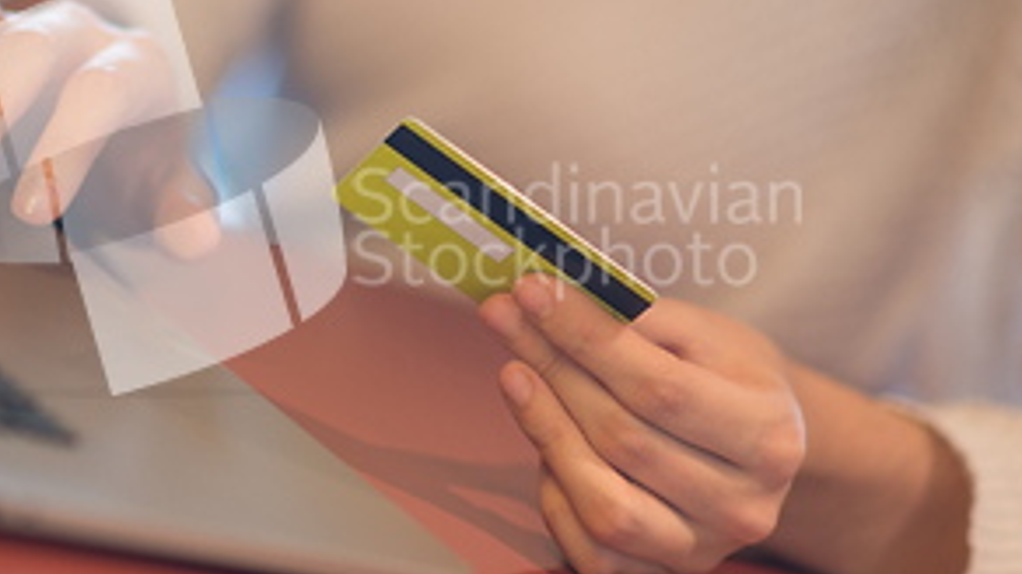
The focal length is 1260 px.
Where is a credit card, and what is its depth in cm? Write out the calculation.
Position in the image: (477, 222)
Opposite edges: (358, 166), (649, 306)
Apparent span = sqrt((649 - 358)^2 + (306 - 166)^2) = 323 px
Real span ≈ 8.2 cm
Distance from the camera = focal length * real span / apparent span = 1260 * 8.2 / 323 = 32.0 cm
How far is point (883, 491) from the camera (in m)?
0.40
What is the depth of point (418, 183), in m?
0.32
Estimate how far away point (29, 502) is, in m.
0.24
